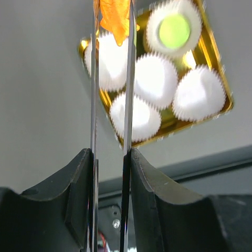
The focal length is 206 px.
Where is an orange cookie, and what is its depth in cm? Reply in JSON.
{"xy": [114, 15], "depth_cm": 20.0}
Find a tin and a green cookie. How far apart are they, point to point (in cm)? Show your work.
Tin: at (212, 50), depth ~ 27.3 cm
Green cookie: at (174, 30), depth ~ 28.0 cm
Gap in the image plane ~ 5.7 cm
Depth gap = 28.0 - 27.3 = 0.7 cm
Total distance = sqrt(gap in the image plane**2 + depth gap**2) = sqrt(5.7**2 + 0.7**2) = 5.7 cm
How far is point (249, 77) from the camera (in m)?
0.317
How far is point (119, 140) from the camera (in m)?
0.326
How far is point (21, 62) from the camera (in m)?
0.337
